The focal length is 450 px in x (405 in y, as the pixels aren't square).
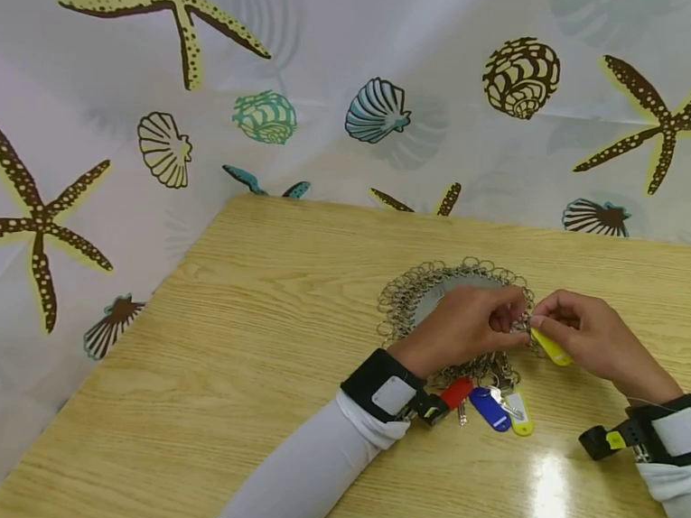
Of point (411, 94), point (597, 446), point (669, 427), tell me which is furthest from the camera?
point (411, 94)

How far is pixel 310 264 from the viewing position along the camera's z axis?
0.65m

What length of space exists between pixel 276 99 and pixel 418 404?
1.493 feet

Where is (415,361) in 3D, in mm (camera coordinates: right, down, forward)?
(63, 102, 404)

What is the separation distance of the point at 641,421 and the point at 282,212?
1.893 feet

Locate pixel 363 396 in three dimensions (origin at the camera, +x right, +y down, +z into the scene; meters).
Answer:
(0.015, 0.130, 0.390)

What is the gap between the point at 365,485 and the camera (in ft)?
1.45

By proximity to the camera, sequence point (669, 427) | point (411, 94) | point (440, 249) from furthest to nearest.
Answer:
point (440, 249)
point (411, 94)
point (669, 427)

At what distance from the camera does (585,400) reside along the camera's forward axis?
0.44 m

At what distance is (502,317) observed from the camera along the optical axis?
0.47 meters

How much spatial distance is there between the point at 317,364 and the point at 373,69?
1.260 feet

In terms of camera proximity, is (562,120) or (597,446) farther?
(562,120)

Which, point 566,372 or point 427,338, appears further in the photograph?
point 566,372

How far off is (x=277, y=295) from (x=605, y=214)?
0.46 meters

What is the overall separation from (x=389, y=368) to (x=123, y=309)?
371mm

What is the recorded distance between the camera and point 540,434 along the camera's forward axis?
1.415ft

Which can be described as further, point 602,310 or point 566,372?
point 566,372

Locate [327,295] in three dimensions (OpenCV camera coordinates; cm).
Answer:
(-2.2, 5.3, 61.3)

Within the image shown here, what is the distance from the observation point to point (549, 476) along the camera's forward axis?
0.40 m

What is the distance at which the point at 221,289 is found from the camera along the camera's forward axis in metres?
0.65

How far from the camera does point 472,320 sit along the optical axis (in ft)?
1.34

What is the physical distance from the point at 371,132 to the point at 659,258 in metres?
0.43

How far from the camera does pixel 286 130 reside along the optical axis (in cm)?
64.7
